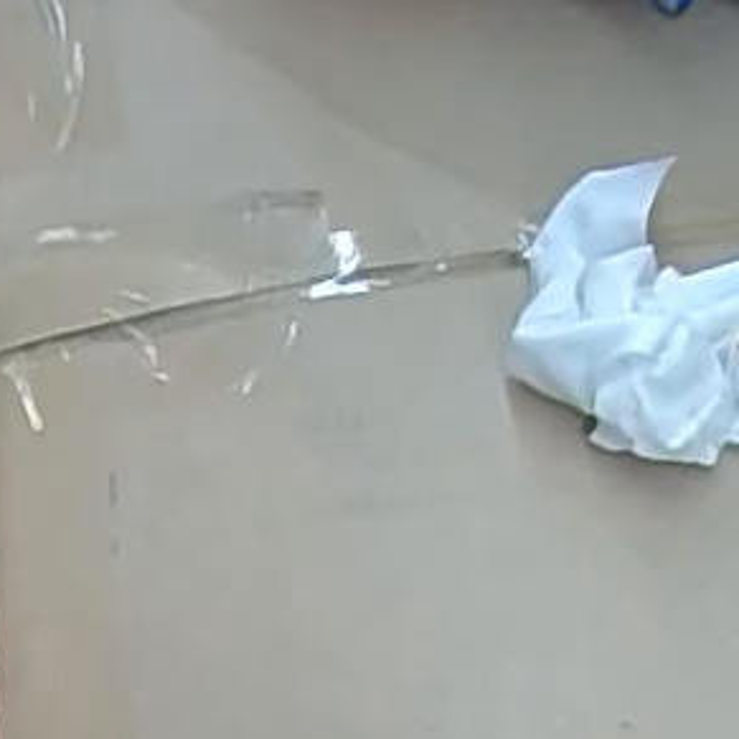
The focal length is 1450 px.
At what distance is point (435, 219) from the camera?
0.334 metres

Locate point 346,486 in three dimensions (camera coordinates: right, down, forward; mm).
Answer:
(-5, 24, 295)

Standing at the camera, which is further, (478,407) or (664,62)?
(664,62)

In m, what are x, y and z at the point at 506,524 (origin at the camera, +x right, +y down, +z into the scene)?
(0.027, 0.031, 0.288)

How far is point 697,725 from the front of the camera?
0.855 ft

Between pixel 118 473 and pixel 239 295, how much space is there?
50mm

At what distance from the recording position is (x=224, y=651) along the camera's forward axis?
27.8cm

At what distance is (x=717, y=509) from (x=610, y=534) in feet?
0.076

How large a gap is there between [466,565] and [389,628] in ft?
0.065

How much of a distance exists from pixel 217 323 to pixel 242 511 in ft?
0.163

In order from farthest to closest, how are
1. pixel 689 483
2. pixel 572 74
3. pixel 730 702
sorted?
pixel 572 74, pixel 689 483, pixel 730 702

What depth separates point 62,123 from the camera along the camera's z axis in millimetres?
364

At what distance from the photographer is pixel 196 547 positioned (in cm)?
29.1

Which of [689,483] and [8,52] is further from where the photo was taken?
[8,52]

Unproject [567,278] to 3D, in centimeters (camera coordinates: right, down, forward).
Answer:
(4.2, -1.9, 30.6)

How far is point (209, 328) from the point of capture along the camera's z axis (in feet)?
1.067

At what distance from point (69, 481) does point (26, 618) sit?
0.032m

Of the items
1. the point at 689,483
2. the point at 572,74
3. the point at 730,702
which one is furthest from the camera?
the point at 572,74

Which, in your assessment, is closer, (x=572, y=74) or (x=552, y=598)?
(x=552, y=598)

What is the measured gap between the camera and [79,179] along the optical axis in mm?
353

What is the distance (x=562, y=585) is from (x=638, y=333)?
5.1 cm

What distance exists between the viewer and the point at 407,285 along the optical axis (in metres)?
0.326

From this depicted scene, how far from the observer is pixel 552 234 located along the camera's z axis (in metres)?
0.321
